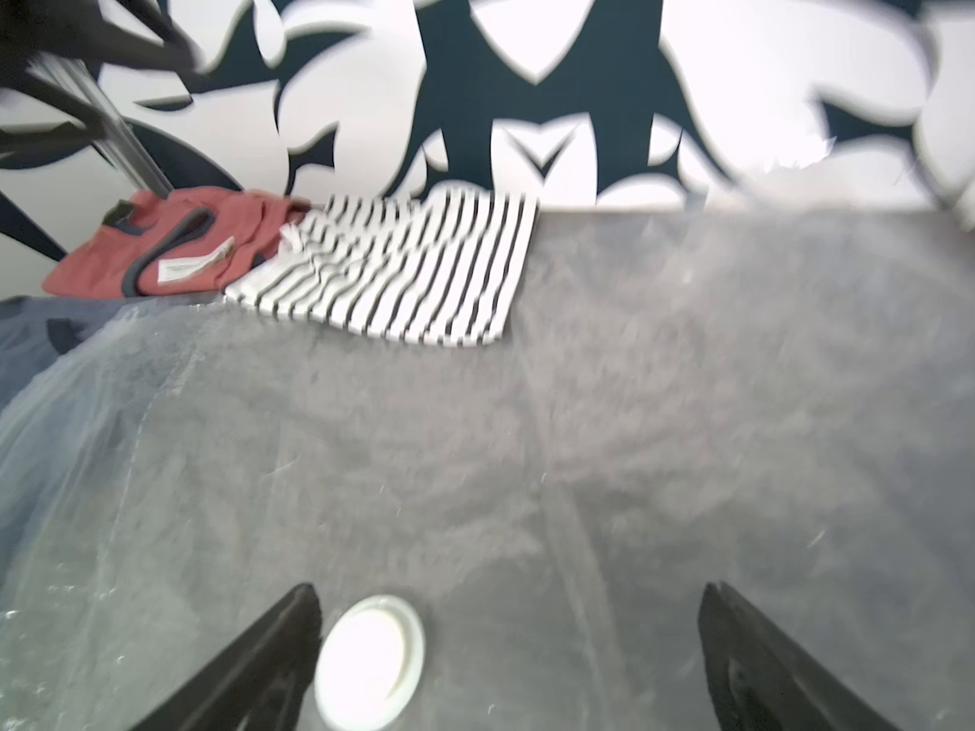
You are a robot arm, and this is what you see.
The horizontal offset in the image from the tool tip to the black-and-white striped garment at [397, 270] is 12.9 centimeters left.
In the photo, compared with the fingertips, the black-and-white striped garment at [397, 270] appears higher.
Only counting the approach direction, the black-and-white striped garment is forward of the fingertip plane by 34.2 centimeters.
